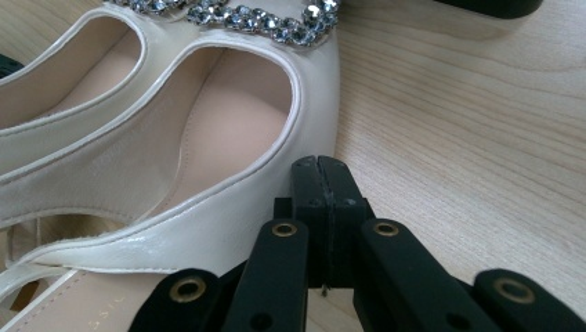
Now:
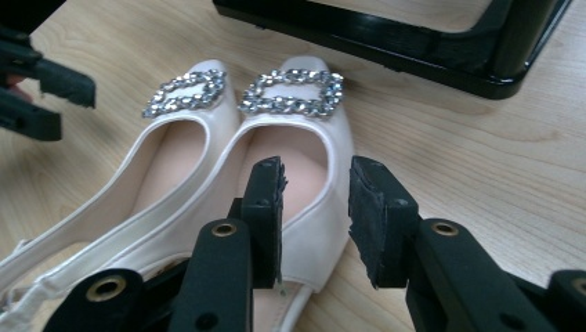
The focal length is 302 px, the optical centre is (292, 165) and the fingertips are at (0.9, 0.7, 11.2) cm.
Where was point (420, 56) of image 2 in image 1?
out of view
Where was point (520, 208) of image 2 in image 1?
[540, 158]
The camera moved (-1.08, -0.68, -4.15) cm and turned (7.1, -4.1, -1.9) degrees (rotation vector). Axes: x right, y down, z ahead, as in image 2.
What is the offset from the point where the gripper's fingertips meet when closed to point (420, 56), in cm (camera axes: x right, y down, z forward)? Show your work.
Same point in image 1: out of view, so can't triangulate
Depth: about 18.7 cm
Right of the camera: about 8.0 cm
Down from the camera: about -6.9 cm
From the fingertips = (right, down, depth) - fingertips = (8.0, -6.9, 18.7) - (0.9, 0.7, 11.2) = (7.1, -7.6, 7.5) cm
Between the fingers? no
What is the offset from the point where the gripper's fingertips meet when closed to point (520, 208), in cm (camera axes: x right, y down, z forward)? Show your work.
Same point in image 1: (540, 158)
Lens distortion: small
Without the rotation = (540, 158) rotated by (-7.1, 4.1, 1.9) degrees = (580, 206)
Disparity in x = 580 - 520 = 60 px
Pixels from centre = 580 - 292 = 288 px
Depth = (focal length * move right - pixels from centre * move ahead) / disparity = (302 * (-1.08) - 288 * (-4.15)) / 60 = (-326.16 - (-1195.2)) / 60 = 869.04 / 60 = 14.5 cm
Right of the camera: about 11.1 cm
Down from the camera: about 2.1 cm
From the fingertips = (right, down, depth) - fingertips = (11.1, 2.1, 14.5) - (0.9, 0.7, 11.2) = (10.2, 1.4, 3.3) cm
Between the fingers? no
